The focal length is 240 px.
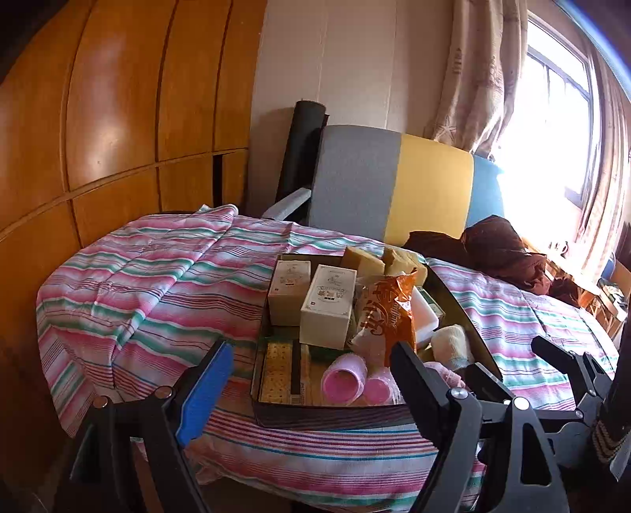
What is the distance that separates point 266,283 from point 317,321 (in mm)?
183

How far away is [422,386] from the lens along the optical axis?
7.9cm

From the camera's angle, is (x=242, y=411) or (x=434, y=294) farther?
(x=434, y=294)

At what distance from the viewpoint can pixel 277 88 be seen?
43.59 inches

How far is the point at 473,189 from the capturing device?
35.42 inches

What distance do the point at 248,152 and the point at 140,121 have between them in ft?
2.804

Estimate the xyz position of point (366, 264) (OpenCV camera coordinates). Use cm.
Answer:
(7.8, -1.7, 33.3)

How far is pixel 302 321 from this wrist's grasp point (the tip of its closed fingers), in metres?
0.124

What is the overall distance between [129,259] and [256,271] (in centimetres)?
30.0

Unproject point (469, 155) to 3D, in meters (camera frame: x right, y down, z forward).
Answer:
(0.774, -0.587, 0.883)

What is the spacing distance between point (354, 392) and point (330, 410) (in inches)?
0.99

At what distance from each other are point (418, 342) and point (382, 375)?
88 millimetres

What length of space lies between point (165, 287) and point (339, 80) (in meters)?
1.352

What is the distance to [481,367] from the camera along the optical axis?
0.123 m

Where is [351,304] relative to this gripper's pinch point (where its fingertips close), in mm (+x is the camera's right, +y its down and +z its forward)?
(44, -4, 128)

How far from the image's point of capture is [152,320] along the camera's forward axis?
299mm

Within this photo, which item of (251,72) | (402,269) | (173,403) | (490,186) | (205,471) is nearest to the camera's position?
(173,403)

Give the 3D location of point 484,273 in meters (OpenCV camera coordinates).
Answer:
(0.480, -0.008, 0.546)

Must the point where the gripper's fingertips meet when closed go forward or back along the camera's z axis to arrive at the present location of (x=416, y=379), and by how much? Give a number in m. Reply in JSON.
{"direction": "back", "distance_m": 0.046}

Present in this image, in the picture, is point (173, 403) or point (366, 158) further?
point (366, 158)

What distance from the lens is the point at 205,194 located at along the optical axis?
1063mm

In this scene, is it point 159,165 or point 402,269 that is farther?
point 159,165

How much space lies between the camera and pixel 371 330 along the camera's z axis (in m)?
0.247

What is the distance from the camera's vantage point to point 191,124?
79.3 cm

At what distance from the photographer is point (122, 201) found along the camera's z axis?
59.6 centimetres

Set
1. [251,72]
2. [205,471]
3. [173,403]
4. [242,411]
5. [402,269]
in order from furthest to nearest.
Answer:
[251,72] → [402,269] → [242,411] → [205,471] → [173,403]

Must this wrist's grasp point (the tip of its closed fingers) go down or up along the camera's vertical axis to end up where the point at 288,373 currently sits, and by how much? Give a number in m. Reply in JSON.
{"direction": "down", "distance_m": 0.066}
